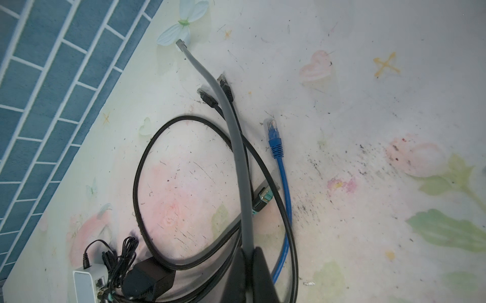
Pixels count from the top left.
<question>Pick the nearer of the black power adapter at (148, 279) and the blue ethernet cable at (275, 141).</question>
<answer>blue ethernet cable</answer>
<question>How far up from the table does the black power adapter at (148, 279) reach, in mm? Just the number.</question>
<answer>36</answer>
